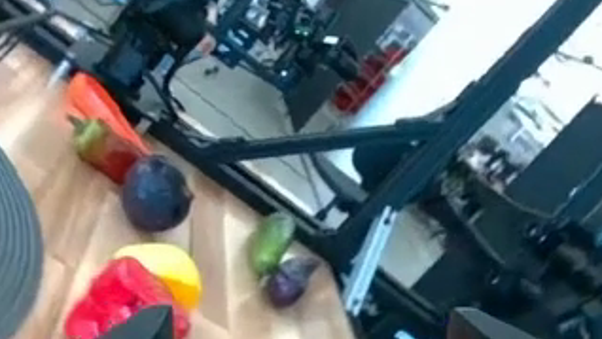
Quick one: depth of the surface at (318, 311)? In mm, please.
around 660 mm
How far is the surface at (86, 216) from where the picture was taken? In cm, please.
around 47.1 cm
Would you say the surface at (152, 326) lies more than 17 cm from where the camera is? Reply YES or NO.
NO
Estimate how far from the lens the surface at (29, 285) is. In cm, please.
around 35.8 cm
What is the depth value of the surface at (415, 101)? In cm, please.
around 453.0 cm
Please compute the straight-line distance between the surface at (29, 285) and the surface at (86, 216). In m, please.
around 0.118 m
